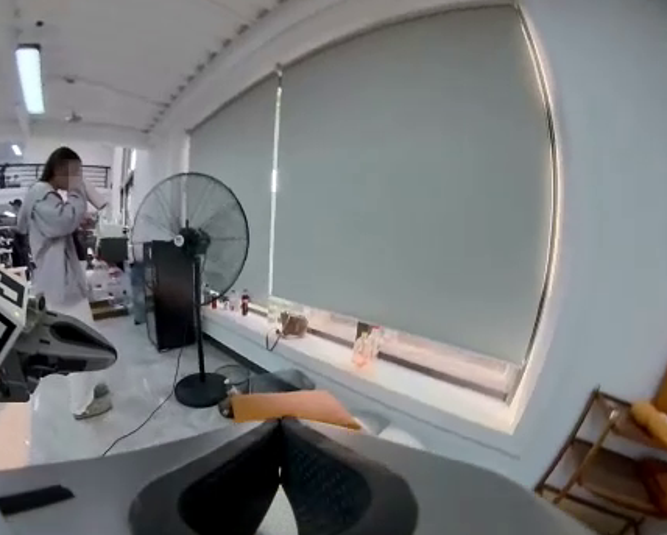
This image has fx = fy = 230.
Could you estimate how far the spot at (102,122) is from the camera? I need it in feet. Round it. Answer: 7 feet.
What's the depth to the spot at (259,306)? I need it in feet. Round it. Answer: 6 feet.
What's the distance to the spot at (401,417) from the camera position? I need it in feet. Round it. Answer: 3 feet.
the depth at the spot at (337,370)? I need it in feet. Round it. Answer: 4 feet.
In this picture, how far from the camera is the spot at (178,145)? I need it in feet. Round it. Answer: 8 feet.
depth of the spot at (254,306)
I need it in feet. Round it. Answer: 6 feet.
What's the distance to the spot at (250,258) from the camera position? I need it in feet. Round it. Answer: 6 feet.
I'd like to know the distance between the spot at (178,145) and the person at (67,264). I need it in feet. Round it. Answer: 8 feet.
